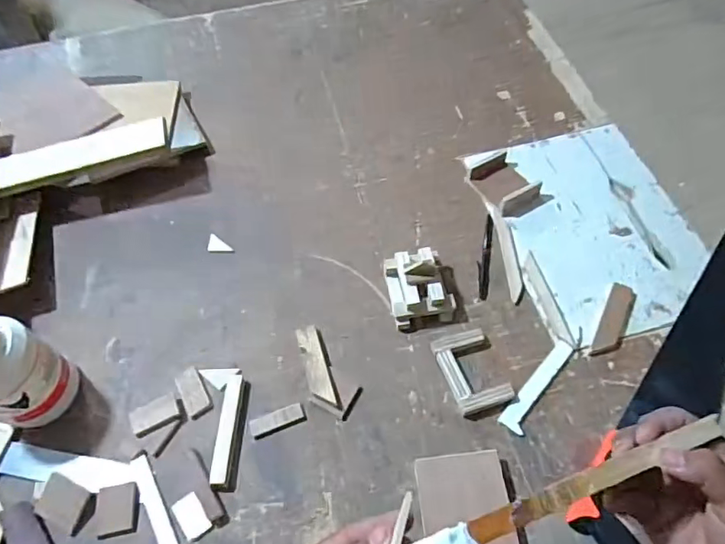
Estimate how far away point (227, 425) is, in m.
0.637
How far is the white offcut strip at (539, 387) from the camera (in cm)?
66.3
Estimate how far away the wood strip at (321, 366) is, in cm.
68.2
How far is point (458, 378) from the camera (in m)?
0.669
